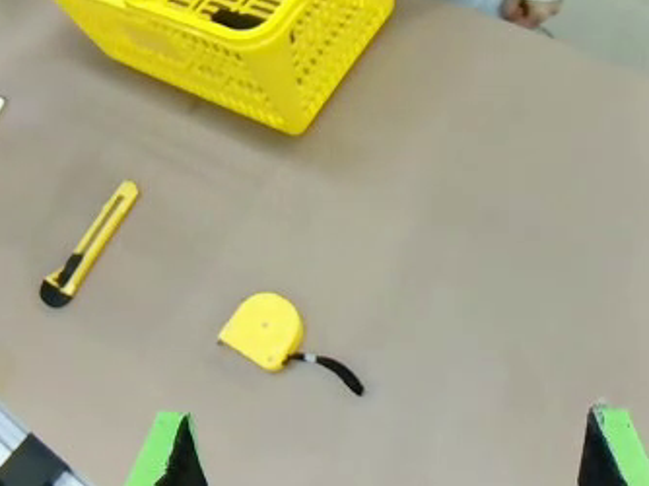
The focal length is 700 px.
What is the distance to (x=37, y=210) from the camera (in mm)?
707

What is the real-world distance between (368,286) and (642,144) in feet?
0.937

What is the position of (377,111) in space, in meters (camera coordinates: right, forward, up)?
(0.051, 0.674, 0.126)

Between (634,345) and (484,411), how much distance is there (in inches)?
5.28

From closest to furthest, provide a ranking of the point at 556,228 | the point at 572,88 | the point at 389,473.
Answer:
the point at 389,473, the point at 556,228, the point at 572,88

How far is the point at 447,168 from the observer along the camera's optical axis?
24.93 inches

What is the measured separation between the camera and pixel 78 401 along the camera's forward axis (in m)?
0.607

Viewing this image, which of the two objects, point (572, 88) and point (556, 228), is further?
point (572, 88)

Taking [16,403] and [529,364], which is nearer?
[529,364]

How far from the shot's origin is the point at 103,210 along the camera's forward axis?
2.223 ft

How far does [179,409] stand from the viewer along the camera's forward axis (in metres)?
0.585

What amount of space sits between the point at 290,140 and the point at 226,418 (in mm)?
270

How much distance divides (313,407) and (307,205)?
0.610 feet

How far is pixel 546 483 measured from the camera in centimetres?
50.1

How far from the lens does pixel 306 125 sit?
2.224ft

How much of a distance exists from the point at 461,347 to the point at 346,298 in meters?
0.106

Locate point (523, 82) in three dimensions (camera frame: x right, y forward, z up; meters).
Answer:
(0.192, 0.656, 0.155)

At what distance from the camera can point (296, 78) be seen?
59.5cm

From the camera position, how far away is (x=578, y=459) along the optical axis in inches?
19.81

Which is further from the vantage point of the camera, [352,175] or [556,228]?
[352,175]

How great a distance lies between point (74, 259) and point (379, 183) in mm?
301

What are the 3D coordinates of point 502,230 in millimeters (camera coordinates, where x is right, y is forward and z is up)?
(153, 597, 10)

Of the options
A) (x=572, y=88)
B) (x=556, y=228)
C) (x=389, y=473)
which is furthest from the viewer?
(x=572, y=88)
